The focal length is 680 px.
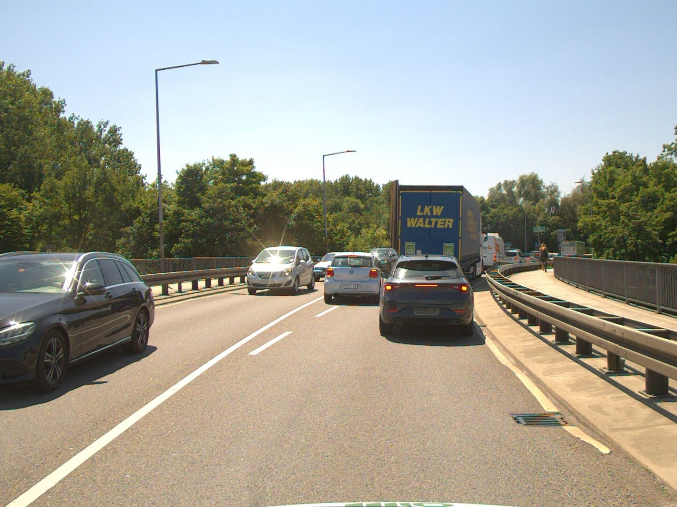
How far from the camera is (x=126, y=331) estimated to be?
9547mm

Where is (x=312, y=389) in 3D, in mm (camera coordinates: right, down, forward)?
(-291, 1458, 7692)

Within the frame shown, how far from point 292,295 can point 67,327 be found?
51.6 ft

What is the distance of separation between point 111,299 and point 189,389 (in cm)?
197

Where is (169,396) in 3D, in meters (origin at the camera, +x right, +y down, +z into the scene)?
(-1.79, 1.44, 7.31)

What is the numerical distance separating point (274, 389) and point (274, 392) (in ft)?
0.46

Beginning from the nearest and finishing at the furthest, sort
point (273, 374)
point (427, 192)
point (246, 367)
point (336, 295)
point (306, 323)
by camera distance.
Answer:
point (273, 374) → point (246, 367) → point (306, 323) → point (336, 295) → point (427, 192)

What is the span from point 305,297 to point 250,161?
35054 millimetres

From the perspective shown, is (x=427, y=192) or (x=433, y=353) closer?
(x=433, y=353)

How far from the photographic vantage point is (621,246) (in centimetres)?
5823

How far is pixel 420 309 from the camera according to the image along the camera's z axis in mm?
11653

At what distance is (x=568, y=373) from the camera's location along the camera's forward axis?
8202 millimetres

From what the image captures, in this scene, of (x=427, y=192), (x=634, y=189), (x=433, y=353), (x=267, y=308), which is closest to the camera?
(x=433, y=353)

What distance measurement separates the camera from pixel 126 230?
56.9m

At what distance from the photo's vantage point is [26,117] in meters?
75.8

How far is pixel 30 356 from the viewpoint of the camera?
7278 mm

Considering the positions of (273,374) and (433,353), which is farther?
(433,353)

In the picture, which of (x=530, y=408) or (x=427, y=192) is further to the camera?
(x=427, y=192)

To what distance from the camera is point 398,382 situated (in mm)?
8098

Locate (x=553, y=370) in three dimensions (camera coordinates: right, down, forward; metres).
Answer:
(2.70, 1.40, 8.48)

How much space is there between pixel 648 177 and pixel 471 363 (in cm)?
6543

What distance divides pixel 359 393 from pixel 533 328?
237 inches

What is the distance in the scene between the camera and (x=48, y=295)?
8268 mm
